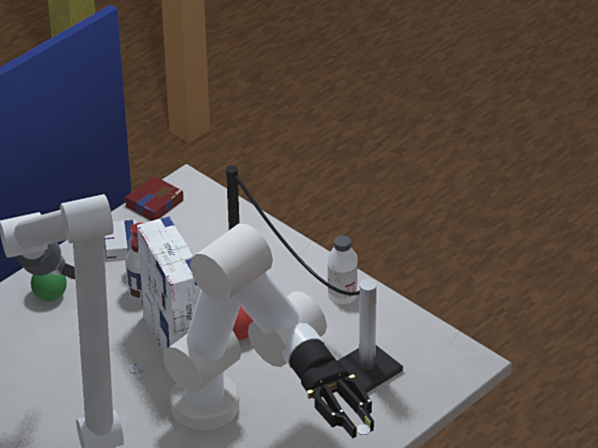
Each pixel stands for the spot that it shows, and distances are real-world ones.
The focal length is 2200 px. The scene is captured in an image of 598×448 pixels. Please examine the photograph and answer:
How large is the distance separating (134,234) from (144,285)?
12.9 centimetres

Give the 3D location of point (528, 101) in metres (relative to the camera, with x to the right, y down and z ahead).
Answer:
(0.573, -0.307, 5.506)

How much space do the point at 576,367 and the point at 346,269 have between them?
0.966 meters

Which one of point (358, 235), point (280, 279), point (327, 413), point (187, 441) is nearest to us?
point (327, 413)

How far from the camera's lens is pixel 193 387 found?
3.743m

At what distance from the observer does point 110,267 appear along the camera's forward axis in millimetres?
4134

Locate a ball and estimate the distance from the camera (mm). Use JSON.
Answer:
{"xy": [49, 287], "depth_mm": 4019}

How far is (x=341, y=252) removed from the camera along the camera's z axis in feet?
13.073

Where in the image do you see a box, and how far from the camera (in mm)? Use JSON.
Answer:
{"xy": [165, 281], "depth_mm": 3793}

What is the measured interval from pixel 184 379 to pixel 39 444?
0.278m

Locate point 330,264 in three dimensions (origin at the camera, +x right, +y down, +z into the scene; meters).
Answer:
(0.057, 0.074, 4.002)

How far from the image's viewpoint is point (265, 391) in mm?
3878

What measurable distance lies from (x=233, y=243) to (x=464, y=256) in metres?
1.605

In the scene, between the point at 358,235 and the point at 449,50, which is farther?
the point at 449,50

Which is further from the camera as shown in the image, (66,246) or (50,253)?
(66,246)

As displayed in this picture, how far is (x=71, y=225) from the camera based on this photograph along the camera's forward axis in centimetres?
325.1

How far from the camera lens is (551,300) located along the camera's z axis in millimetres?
4943

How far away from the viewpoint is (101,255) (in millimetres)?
3327

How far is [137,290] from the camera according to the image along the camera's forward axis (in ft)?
13.237
